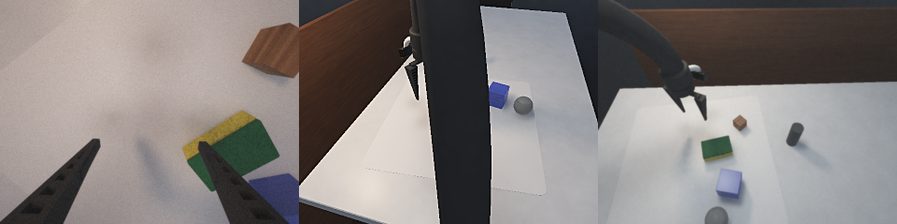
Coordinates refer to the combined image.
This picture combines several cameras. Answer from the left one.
1. Need to know the nearer one: the block at [275, 51] or the sponge at [234, 146].
the block
2. Need to know the nearer one: the point at [52, 137] or the point at [59, 78].
the point at [59, 78]
3. Need to know the nearer one: the point at [110, 208] or the point at [14, 22].
the point at [14, 22]
4. I need the actual distance from the sponge at [234, 146] to the point at [14, 22], not the on-screen one.
approximately 0.260 meters
5. please estimate depth for the point at [116, 101]
approximately 0.180 meters
